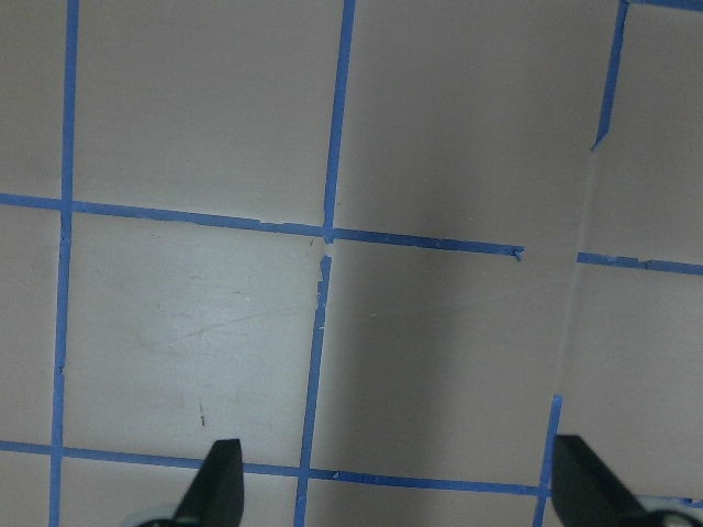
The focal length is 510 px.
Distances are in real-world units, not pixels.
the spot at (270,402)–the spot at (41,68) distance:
36 cm.
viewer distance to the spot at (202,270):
47 cm.
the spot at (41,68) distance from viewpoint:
45 cm.
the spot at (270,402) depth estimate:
49 cm.
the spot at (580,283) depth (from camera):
48 cm.
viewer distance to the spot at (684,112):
46 cm.
